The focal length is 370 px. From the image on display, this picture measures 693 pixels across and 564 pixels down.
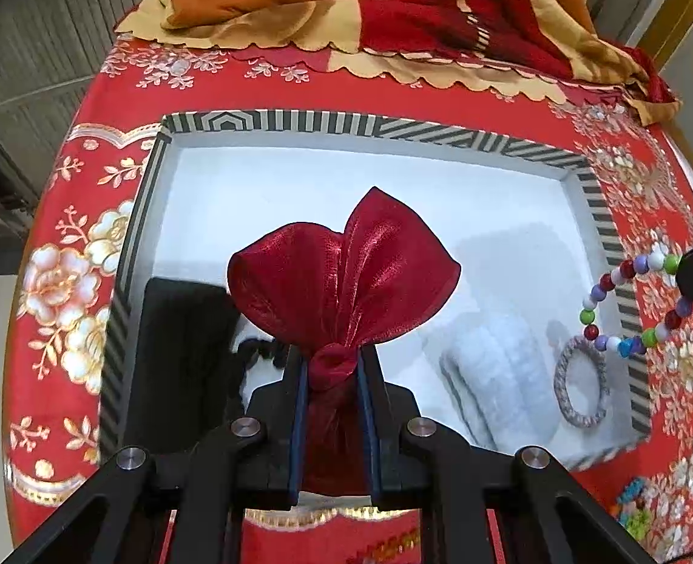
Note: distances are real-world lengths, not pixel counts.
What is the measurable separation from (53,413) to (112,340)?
0.077 m

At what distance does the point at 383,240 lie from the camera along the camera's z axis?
12.3 centimetres

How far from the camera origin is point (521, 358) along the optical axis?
17.9 cm

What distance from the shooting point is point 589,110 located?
349 mm

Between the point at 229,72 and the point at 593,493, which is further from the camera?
the point at 229,72

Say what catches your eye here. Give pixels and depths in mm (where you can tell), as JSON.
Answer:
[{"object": "black pouch", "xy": [181, 349], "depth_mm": 168}, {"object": "grey ring bracelet", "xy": [582, 386]}, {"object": "striped-rim white tray", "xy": [273, 120], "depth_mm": 229}, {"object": "shiny red pouch", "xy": [344, 274], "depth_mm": 111}, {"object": "white pouch", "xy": [497, 381], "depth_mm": 178}]

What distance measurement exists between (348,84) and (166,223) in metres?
0.194

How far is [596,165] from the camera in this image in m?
0.312

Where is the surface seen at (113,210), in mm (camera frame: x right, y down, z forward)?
(-163, -49, 223)

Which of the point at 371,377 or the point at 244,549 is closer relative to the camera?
the point at 371,377

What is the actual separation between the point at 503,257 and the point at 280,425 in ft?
0.695

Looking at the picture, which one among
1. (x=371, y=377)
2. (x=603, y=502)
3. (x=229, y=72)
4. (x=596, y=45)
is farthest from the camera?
(x=596, y=45)

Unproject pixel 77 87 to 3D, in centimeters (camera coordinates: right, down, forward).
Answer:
(-57.0, -41.1, 56.2)

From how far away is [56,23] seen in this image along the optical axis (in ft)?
1.332

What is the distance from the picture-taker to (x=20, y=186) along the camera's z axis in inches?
31.53

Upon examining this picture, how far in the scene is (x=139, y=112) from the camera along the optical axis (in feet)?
0.847

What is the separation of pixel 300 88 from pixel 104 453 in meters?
0.299

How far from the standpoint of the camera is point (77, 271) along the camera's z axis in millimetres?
200
